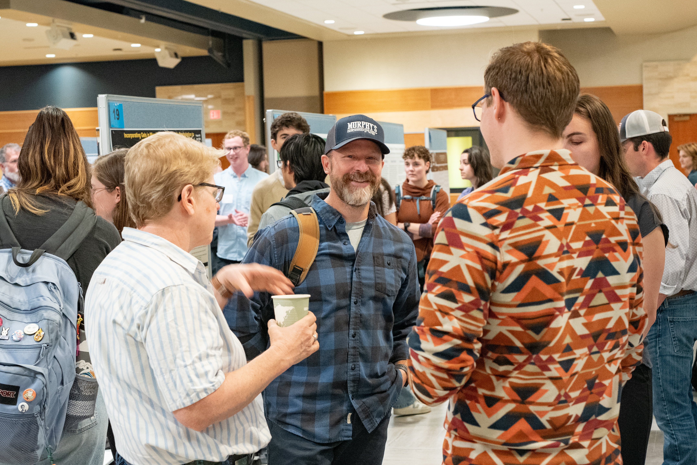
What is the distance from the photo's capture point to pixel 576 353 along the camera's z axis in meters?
1.38

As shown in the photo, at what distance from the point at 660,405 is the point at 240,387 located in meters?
2.30

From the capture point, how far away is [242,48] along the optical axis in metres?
14.3

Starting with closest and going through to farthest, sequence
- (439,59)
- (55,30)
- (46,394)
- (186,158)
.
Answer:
(186,158), (46,394), (55,30), (439,59)

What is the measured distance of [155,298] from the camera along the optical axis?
1.47m

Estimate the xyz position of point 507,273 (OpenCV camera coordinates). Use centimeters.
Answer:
(28, 7, 134)

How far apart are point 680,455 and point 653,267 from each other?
1.15 meters

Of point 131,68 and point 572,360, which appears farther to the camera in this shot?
point 131,68

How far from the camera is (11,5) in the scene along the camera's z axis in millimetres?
9327

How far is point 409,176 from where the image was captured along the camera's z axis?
6.66 metres

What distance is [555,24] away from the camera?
12599 millimetres

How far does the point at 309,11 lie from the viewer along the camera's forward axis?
10927 millimetres

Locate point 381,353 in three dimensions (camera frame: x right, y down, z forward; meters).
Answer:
(0.10, 0.38, 2.33)

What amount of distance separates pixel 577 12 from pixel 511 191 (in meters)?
11.1

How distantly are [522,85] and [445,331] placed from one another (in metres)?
0.49

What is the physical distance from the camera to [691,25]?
12.5 meters

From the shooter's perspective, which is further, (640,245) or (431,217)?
(431,217)

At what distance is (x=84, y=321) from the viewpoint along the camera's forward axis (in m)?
2.12

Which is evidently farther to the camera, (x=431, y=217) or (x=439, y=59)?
(x=439, y=59)

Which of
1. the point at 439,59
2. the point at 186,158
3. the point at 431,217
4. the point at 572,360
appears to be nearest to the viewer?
the point at 572,360

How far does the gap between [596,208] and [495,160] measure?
0.73 ft

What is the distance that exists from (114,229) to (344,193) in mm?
817

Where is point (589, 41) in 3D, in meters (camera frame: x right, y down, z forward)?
(4.25, -3.37, 13.34)
